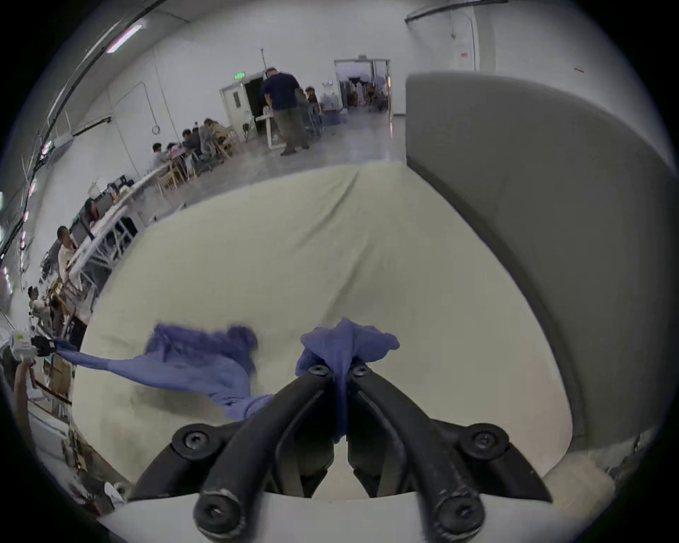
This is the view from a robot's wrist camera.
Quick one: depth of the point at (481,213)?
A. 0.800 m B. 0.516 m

B

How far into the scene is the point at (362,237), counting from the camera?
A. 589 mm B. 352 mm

A

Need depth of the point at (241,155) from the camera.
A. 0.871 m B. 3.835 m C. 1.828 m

B

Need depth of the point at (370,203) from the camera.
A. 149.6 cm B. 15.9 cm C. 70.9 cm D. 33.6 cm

C

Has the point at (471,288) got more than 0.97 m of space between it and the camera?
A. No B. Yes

A

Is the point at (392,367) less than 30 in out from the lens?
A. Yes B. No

A

